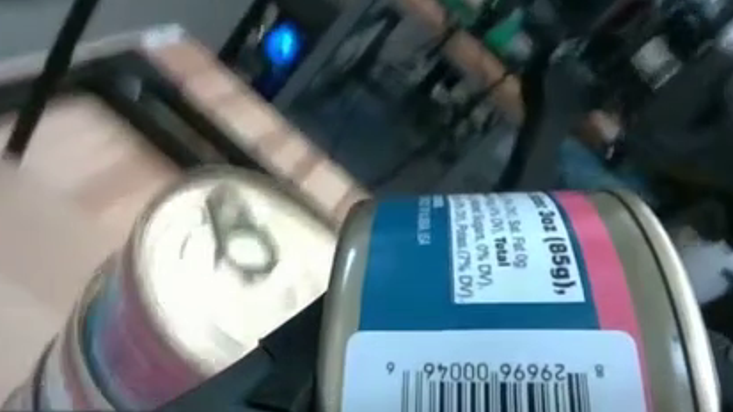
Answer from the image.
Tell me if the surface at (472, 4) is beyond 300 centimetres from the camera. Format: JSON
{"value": false}
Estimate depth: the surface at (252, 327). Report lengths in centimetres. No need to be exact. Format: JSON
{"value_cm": 15}
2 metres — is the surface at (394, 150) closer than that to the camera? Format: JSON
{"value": false}
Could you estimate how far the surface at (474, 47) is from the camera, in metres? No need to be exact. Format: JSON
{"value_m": 1.68}
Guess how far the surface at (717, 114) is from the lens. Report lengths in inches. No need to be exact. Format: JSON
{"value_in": 9}
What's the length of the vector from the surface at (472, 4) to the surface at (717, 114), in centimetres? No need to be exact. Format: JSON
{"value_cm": 169}
